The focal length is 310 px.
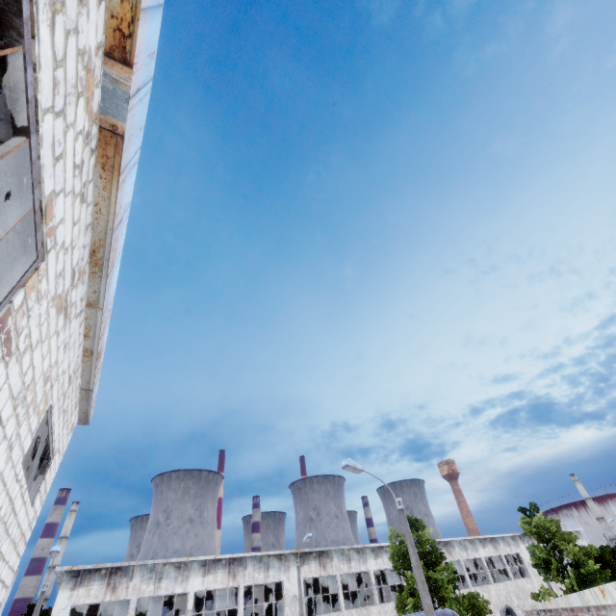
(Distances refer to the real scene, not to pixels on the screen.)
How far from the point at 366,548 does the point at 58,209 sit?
40.9 m

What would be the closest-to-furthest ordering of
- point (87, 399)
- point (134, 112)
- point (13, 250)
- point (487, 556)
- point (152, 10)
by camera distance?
point (13, 250) < point (152, 10) < point (134, 112) < point (87, 399) < point (487, 556)

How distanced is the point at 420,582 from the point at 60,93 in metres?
15.4

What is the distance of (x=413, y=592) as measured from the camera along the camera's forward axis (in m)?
16.2

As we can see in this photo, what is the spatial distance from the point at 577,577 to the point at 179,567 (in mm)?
28678

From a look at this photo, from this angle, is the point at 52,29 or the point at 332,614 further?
the point at 332,614

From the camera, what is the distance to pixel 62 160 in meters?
3.26

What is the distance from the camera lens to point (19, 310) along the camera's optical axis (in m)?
3.31

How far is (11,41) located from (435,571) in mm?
23382

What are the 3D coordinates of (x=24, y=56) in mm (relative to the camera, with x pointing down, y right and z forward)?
(-1847, -2080, 2260)

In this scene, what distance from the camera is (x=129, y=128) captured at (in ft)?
13.9

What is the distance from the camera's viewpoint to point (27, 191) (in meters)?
2.93

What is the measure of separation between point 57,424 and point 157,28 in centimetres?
764

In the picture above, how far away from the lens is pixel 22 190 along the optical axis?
2.92 metres

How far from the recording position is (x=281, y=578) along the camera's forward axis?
27.7 metres

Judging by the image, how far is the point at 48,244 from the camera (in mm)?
3547

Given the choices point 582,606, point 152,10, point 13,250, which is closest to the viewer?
point 13,250

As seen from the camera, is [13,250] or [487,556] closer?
[13,250]

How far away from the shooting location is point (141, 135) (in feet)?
16.5

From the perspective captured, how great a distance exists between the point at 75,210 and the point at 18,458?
155 inches

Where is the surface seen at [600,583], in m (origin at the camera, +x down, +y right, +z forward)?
(17.84, 18.89, 19.92)

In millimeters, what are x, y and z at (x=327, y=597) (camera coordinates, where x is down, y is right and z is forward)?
(45368, 3095, 48312)

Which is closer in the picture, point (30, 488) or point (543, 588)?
point (30, 488)
